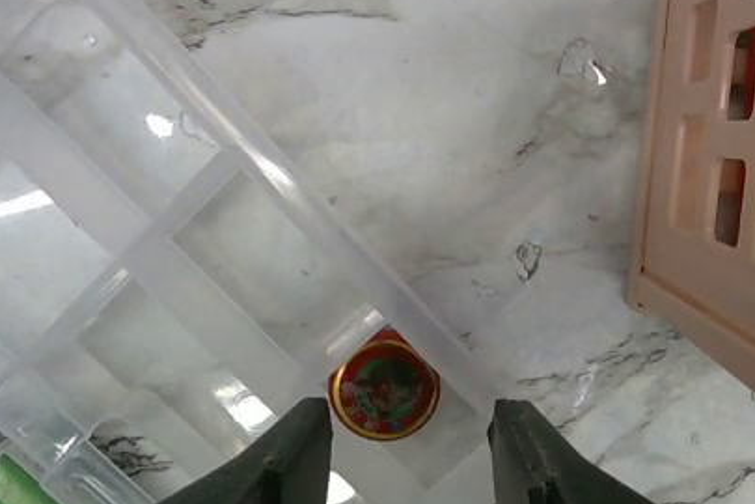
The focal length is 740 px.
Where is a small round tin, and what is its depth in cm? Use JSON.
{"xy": [383, 391], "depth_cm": 16.7}
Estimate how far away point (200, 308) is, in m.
0.174
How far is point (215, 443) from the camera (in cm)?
18.2
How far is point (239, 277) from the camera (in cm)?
17.2
